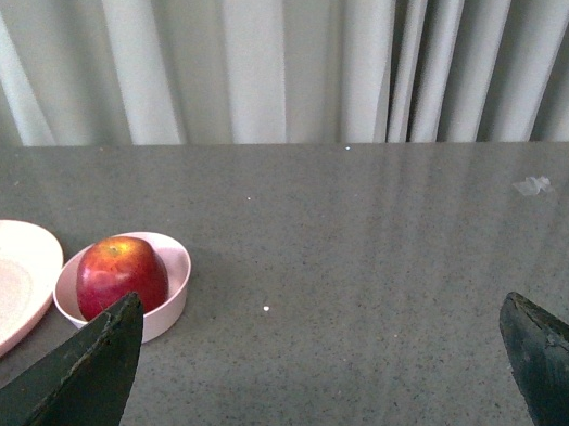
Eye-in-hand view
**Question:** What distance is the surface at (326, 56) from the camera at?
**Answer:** 64.7 centimeters or so.

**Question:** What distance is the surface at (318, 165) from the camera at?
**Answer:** 67.1 centimeters or so.

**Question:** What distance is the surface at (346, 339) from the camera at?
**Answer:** 38.2 centimeters or so.

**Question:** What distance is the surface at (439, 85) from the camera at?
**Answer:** 64.8 centimeters or so.

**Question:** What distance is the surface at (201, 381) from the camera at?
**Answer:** 34.9 centimeters or so.

